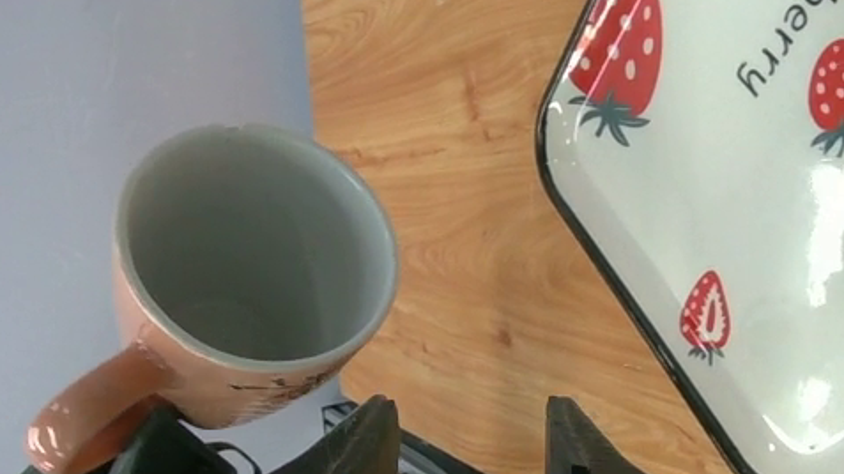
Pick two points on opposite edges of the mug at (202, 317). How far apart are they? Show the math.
True size ≈ 6.2 cm
Endpoints: (114, 283), (337, 370)
Size in pixels = √((337 - 114)² + (370 - 283)²) = 239 px
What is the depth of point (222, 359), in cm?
20.0
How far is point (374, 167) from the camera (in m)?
0.686
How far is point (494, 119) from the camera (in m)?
0.514
